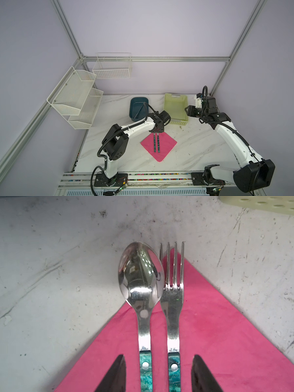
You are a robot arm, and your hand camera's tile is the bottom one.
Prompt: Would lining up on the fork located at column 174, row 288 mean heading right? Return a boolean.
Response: True

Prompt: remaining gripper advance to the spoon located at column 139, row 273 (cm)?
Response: Estimated 6.2 cm.

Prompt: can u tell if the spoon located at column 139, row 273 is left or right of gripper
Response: Left, I think.

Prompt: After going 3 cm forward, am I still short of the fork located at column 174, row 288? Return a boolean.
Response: True

